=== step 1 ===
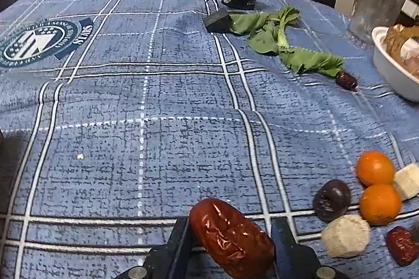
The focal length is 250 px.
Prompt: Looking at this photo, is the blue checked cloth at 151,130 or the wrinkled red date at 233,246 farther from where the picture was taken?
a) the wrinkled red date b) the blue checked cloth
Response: b

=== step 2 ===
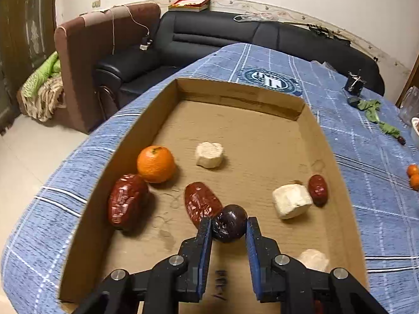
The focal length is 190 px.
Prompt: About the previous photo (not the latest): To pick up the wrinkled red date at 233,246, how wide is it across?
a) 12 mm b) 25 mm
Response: b

